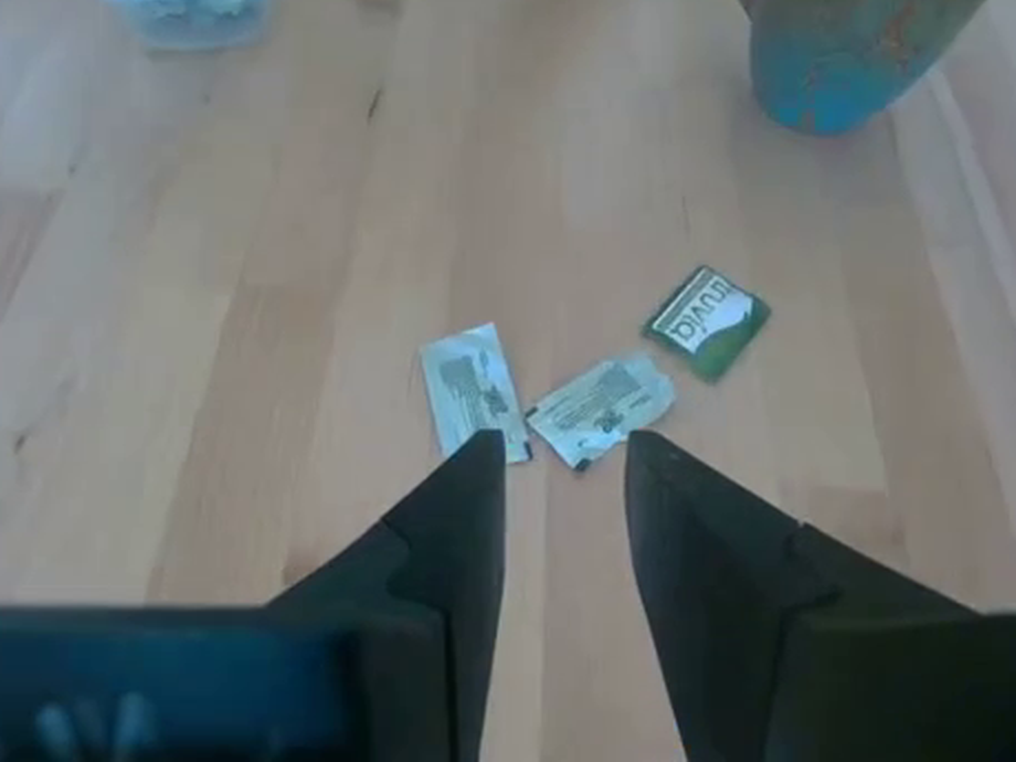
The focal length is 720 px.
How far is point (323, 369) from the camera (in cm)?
30.0
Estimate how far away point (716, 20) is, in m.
0.444
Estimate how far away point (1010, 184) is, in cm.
38.4
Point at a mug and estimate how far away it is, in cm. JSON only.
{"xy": [858, 25], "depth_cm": 32.7}
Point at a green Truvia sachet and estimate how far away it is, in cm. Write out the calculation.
Pixel: (705, 323)
Endpoints: (674, 293), (743, 348)
Apparent size = sqrt((743 - 674)^2 + (348 - 293)^2) = 88 px
True size: about 4.0 cm
Depth = focal length * true size / apparent size = 720 * 4.0 / 88 = 32.7 cm
